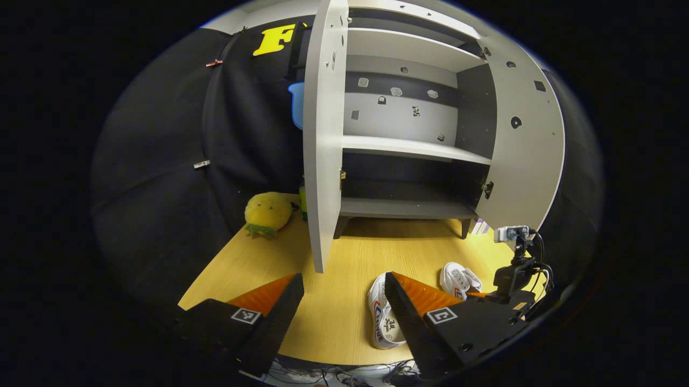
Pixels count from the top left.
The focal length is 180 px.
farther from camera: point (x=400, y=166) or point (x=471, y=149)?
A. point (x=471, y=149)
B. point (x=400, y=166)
B
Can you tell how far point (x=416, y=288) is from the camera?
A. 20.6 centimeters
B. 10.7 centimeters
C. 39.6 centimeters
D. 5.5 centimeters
B
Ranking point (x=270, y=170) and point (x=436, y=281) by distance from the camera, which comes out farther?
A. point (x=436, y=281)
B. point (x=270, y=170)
B
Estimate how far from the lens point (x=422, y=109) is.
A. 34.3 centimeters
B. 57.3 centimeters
B
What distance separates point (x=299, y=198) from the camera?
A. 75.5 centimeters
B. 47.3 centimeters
A
